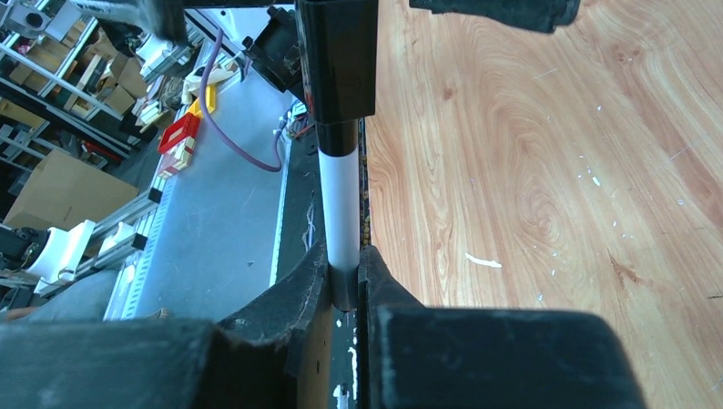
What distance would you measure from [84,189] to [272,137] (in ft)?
10.916

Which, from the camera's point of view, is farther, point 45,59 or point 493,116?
point 45,59

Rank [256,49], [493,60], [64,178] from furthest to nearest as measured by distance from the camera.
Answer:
[64,178]
[256,49]
[493,60]

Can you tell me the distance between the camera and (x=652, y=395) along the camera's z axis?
0.731 ft

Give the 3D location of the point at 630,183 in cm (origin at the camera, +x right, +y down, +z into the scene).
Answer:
(19.7, -1.5, 28.2)

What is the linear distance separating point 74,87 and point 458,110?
456.9cm

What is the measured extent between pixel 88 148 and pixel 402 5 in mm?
4788

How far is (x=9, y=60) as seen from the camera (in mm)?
3626

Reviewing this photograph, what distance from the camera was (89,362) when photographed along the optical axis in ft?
0.104

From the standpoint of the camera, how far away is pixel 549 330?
3.3 cm

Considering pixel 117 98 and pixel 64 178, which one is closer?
pixel 64 178

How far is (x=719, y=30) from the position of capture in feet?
0.964

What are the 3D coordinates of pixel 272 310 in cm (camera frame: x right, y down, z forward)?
(-1.9, 2.2, 8.3)

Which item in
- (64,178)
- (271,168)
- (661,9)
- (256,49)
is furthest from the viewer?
(64,178)

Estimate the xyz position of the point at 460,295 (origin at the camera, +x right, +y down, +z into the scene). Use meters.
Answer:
(0.082, 0.075, 0.323)

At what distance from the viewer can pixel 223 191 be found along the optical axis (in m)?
0.661

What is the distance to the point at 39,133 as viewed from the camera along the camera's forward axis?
166.38 inches

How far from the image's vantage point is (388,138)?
47.2 cm

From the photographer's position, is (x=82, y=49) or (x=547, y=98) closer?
(x=547, y=98)

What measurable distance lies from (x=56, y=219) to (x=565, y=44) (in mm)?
3623

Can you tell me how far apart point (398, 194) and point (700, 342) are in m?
0.266

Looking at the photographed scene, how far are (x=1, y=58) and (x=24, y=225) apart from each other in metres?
1.870

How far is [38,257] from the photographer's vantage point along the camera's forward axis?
2.817 ft
